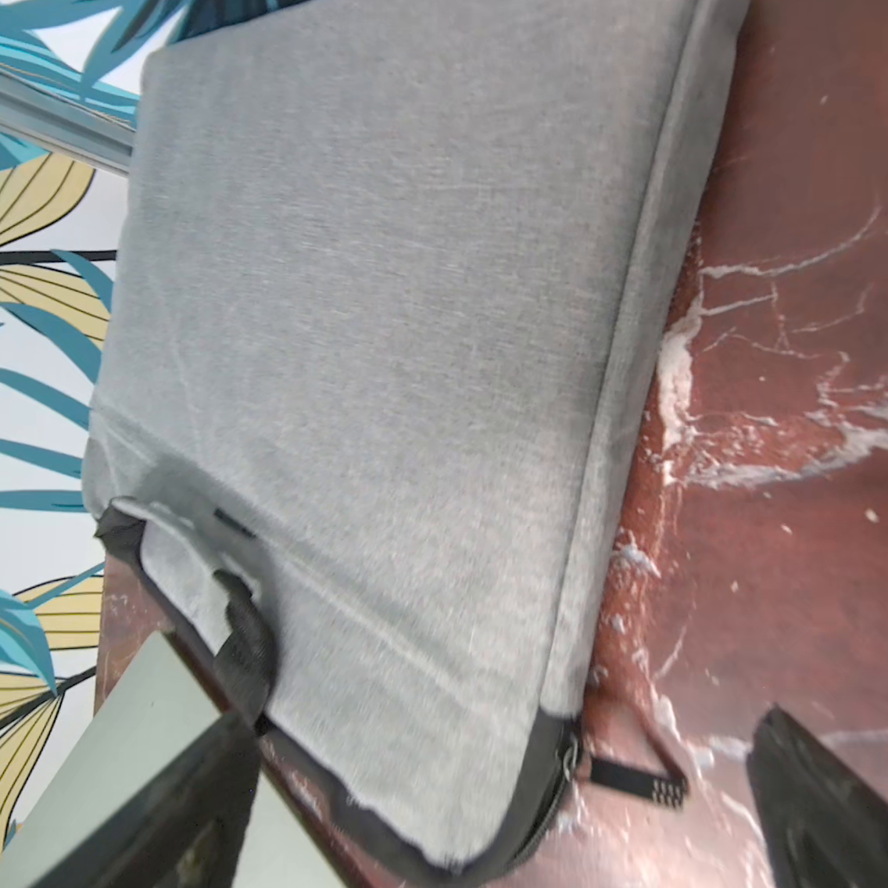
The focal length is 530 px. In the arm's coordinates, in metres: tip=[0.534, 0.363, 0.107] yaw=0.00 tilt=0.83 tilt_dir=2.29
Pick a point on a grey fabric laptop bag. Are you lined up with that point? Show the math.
Grey fabric laptop bag: at (426, 156)
Spot straight below the gripper: (662, 645)
Gap right in the picture ≈ -0.066 m
Gap up in the picture ≈ 0.156 m
Picture right, in the arm's axes = (cos(yaw), sin(yaw)) = (cos(0.00), sin(0.00)) = (1.000, 0.000)
Picture up, in the arm's axes = (-sin(yaw), cos(yaw)) = (0.000, 1.000)
Move = gap right × picture right + gap up × picture up = -0.066 × (1.000, 0.000) + 0.156 × (0.000, 1.000) = (-0.066, 0.156) m
New position = tip + move = (0.534, 0.363) + (-0.066, 0.156) = (0.468, 0.519) m
Length of the move = √((-0.066)² + 0.156²) = 0.169 m
Lined up (within 0.02 m)? 0.169 ≥ 0.02, so no
